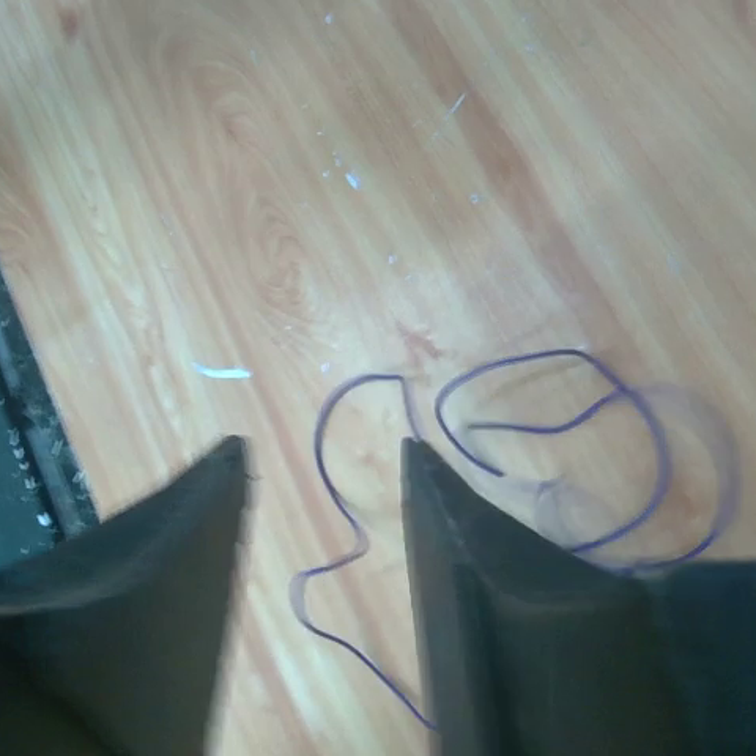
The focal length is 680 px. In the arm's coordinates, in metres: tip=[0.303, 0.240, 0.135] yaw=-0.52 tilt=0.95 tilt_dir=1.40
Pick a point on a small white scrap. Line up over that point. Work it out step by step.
Small white scrap: at (229, 374)
Where the gripper would land: (478, 418)
Error right in the picture ≈ -0.119 m
Error up in the picture ≈ 0.017 m
Picture right, in the arm's axes = (cos(yaw), sin(yaw)) = (cos(-0.52), sin(-0.52)) = (0.868, -0.497)
Picture up, in the arm's axes = (-sin(yaw), cos(yaw)) = (0.497, 0.868)
Move = error right × picture right + error up × picture up = -0.119 × (0.868, -0.497) + 0.017 × (0.497, 0.868) = (-0.095, 0.074) m
Target = tip + move = (0.303, 0.240) + (-0.095, 0.074) = (0.208, 0.314) m
Length of the move = √((-0.095)² + 0.074²) = 0.120 m
Lined up before moving (within 0.02 m)? 0.120 ≥ 0.02, so no
